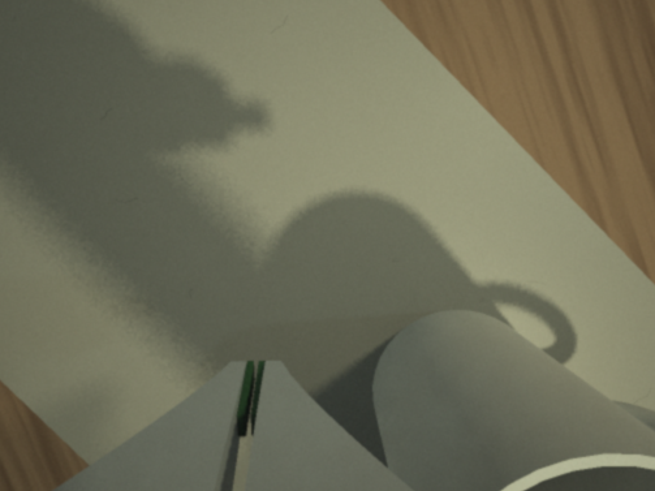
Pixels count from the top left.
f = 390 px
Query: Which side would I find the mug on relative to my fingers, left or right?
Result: right
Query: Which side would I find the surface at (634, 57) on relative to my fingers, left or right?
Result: right
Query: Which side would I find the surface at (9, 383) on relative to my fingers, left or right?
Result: left
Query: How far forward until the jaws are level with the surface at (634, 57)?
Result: ~12.8 cm
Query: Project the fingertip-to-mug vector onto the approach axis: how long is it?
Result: ~0.6 cm
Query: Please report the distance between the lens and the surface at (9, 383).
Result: ~21.5 cm
